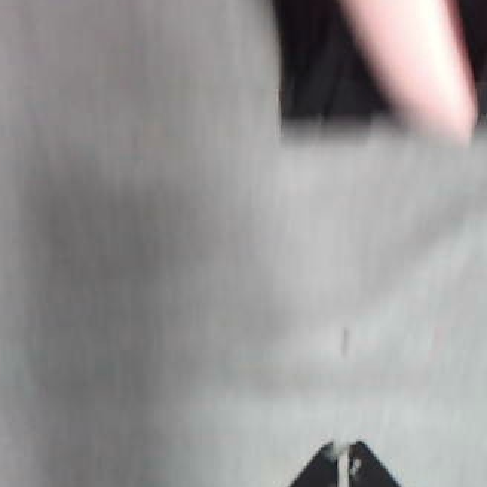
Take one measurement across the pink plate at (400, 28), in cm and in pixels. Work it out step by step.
Actual size ~ 3.3 cm
Opposite edges: (362, 53), (459, 27)
Size in the image = sqrt((459 - 362)**2 + (53 - 27)**2) = 100 px
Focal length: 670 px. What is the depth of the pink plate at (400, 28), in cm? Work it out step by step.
Distance from the camera = focal length * actual size / size in the image = 670 * 3.3 / 100 = 22.1 cm
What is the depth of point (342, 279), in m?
0.300
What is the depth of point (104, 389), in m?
0.260
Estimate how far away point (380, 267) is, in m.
0.307
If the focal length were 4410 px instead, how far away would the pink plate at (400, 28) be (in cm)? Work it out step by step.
Distance from the camera = focal length * actual size / size in the image = 4410 * 3.3 / 100 = 145.5 cm
